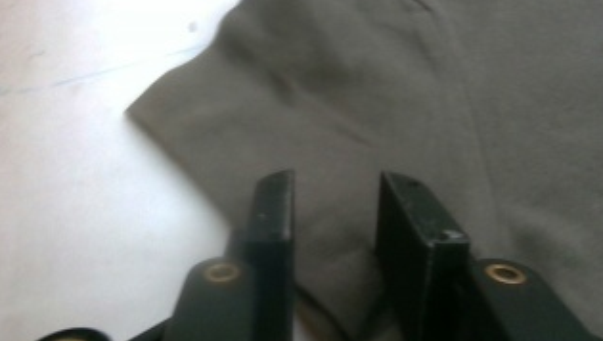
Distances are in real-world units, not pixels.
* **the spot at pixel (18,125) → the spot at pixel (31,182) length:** 0.026 m
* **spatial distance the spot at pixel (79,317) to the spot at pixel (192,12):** 0.118 m
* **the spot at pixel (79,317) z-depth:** 0.105 m
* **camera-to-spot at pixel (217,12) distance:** 0.165 m
